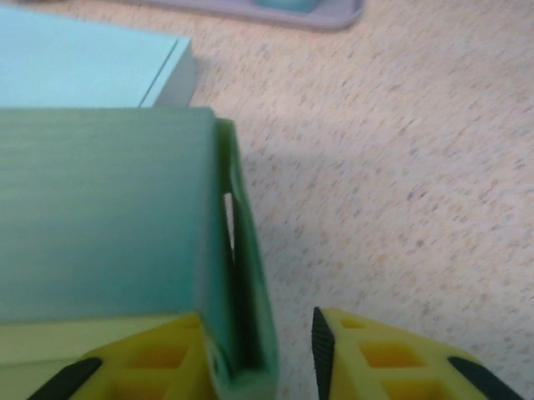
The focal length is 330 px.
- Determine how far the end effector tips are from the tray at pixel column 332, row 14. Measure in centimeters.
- Around 28.4 cm.
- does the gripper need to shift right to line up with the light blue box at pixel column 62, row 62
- No.
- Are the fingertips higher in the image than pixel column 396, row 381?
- Yes.
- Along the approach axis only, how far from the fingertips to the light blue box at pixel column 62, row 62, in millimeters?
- Around 133 mm.
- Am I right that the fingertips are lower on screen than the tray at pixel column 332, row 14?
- Yes.
